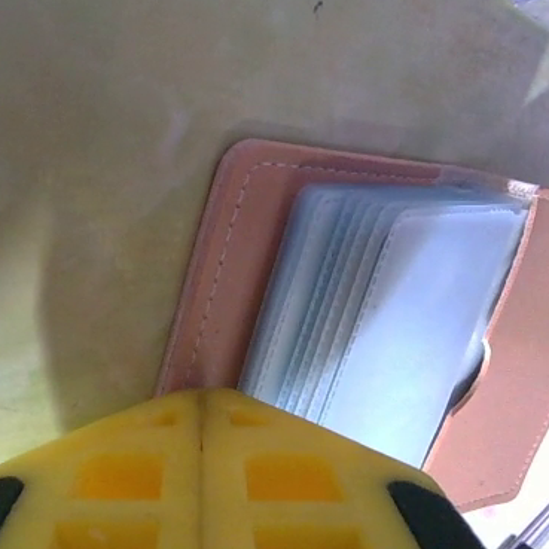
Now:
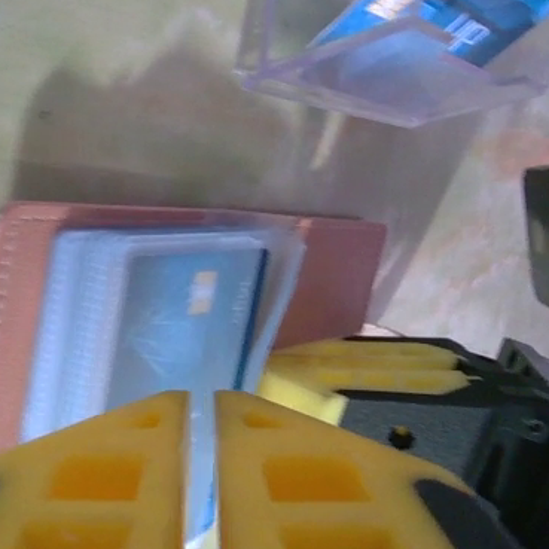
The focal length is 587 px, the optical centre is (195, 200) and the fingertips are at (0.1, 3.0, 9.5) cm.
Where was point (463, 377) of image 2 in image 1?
out of view
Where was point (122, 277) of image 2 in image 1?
[379, 254]
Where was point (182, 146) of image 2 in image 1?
[435, 76]
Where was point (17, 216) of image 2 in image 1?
[257, 155]
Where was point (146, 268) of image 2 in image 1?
[405, 244]
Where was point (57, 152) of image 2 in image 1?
[316, 64]
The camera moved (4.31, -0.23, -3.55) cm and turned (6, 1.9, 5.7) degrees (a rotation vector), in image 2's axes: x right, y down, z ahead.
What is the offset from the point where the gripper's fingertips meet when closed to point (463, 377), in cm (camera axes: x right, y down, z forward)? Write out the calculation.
Same point in image 1: out of view, so can't triangulate
Depth ≈ 16.1 cm
Right of the camera = (x - centre x) · depth / focal length = (463 - 195) · 16.1 / 587 = 7.4 cm
Down from the camera = (y - centre y) · depth / focal length = (377 - 200) · 16.1 / 587 = 4.9 cm
From the fingertips = (right, down, depth) - fingertips = (7.4, 4.9, 16.1) - (0.1, 3.0, 9.5) = (7.3, 1.9, 6.6) cm
Between the fingers? no
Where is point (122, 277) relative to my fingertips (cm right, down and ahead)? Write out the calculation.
Same point in image 1: (379, 254)
Lens distortion: small
With the camera's turn undone = (379, 254) rotated by (-6, -1.9, -5.7) degrees = (368, 298)
Disparity in x = 368 - 122 = 246 px
Pixels from centre = 368 - 195 = 173 px
Depth = (focal length · move right - pixels from centre · move ahead) / disparity = (587 · 4.31 - 173 · (-3.55)) / 246 = (2529.97 - (-614.15)) / 246 = 3144.12 / 246 = 12.8 cm
Right of the camera = (x - centre x) · depth / focal length = (122 - 195) · 12.8 / 587 = -1.6 cm
Down from the camera = (y - centre y) · depth / focal length = (277 - 200) · 12.8 / 587 = 1.7 cm
From the fingertips = (right, down, depth) - fingertips = (-1.6, 1.7, 12.8) - (0.1, 3.0, 9.5) = (-1.7, -1.3, 3.3) cm
Between the fingers? no
